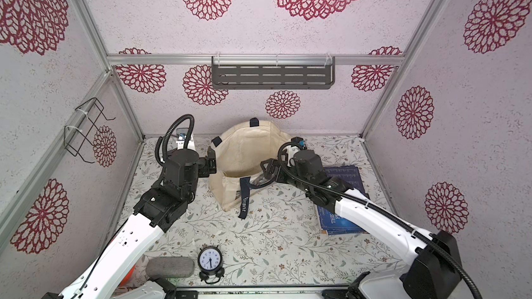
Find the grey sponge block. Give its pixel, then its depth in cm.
(174, 267), 79.2 cm
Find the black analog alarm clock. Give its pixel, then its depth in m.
(210, 258), 0.817 m
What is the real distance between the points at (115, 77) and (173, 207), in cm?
77.5
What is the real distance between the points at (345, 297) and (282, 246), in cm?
24.7
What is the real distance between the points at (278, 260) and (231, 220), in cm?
23.0
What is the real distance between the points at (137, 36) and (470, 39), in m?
1.095
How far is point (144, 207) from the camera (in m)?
0.478
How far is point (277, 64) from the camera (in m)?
0.951
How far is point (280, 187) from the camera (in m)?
1.035
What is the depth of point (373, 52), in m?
0.949
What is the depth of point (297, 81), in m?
0.955
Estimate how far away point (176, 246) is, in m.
0.872
